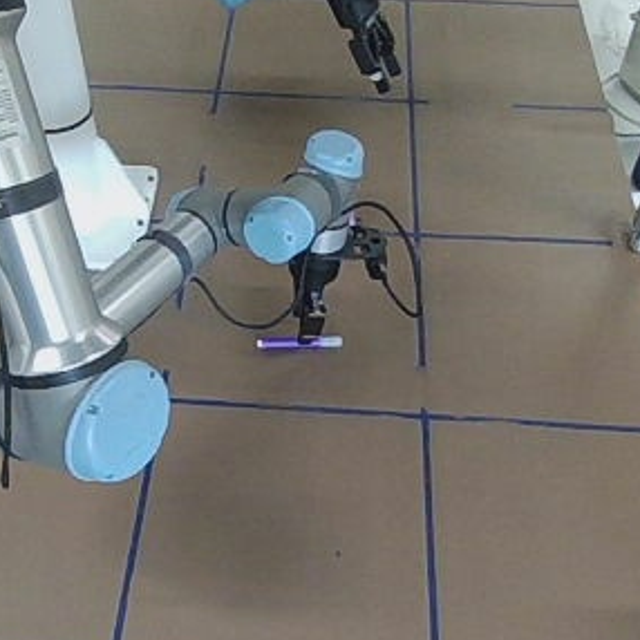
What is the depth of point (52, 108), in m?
1.243
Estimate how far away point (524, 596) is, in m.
1.075
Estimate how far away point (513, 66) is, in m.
1.780
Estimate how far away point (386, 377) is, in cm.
128.0
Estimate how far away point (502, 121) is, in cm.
165.5
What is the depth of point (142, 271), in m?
0.978
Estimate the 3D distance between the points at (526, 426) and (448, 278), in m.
0.316
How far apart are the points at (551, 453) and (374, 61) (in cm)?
69.3
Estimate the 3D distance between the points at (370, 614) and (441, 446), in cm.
28.7
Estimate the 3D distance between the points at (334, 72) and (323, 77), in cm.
2.8
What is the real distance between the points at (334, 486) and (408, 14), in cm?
127.7
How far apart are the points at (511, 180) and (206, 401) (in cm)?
76.4
